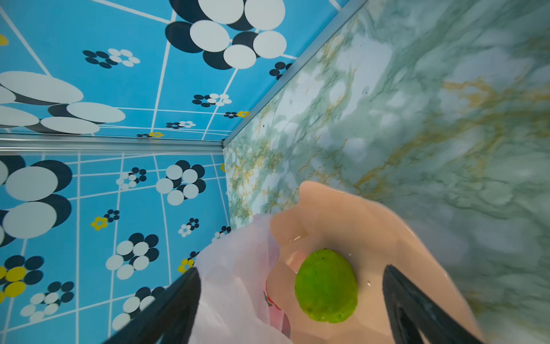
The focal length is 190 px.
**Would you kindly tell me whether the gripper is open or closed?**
It is open.

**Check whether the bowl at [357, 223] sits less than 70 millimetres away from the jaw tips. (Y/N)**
N.

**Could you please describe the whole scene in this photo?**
A rounded green object sits in a peach-coloured container, with a whitish sheet-like item beside it, on a green and white marble-patterned surface. Behind them are blue tiles decorated with white, black and yellow flower shapes. Two dark gripper fingers reach in from the bottom of the view.

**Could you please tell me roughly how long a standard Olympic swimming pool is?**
About 50 metres.

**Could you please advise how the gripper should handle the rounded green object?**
Grasp it gently around its sides and lift it slowly, keeping clear of the container's rim.

